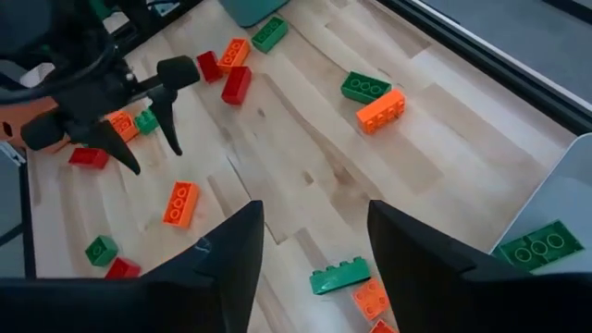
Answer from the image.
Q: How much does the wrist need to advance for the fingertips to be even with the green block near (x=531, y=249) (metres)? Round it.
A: 0.14 m.
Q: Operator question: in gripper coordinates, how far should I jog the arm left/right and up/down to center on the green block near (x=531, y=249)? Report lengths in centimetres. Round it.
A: 21 cm right, then 12 cm down.
